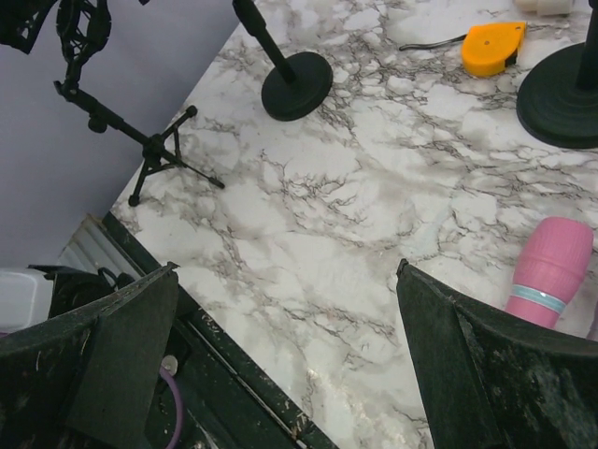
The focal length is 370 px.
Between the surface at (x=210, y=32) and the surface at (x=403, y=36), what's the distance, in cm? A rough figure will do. 39
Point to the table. (x=290, y=281)
